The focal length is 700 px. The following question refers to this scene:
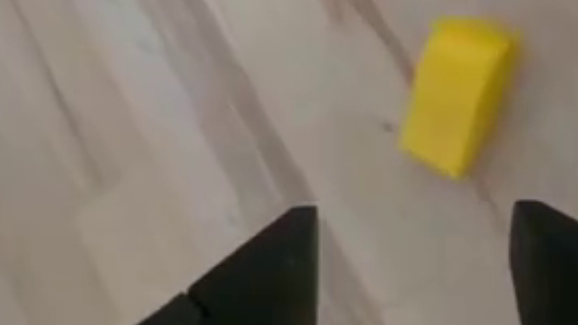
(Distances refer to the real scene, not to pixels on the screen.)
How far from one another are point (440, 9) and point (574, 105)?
0.043 meters

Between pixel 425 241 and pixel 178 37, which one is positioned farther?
pixel 178 37

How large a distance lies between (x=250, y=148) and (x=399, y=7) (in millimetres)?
65

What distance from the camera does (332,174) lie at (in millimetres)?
206

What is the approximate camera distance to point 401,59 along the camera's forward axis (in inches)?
7.47

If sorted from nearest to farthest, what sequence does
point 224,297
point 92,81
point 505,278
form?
point 224,297
point 505,278
point 92,81

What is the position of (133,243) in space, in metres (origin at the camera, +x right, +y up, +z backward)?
(-0.053, -0.028, -0.251)

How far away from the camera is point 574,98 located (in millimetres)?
167

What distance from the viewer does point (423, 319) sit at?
197mm

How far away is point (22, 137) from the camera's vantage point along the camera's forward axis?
0.897 feet

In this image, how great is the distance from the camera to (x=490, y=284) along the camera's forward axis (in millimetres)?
186

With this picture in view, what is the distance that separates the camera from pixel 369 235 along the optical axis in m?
0.203

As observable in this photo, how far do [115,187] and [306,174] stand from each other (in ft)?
0.253

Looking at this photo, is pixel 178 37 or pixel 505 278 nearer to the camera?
pixel 505 278

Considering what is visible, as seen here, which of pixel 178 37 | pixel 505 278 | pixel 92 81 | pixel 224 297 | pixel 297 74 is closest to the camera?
pixel 224 297

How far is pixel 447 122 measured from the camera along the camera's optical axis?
16.4cm

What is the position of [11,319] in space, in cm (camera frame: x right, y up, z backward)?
(-10.8, -6.1, -29.0)

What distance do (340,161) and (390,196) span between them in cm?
1.8

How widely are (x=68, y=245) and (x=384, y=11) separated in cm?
15.0

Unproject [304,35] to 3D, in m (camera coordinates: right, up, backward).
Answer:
(0.005, 0.037, -0.204)

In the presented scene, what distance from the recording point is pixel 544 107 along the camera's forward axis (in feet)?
0.562

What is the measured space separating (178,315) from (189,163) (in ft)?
0.537
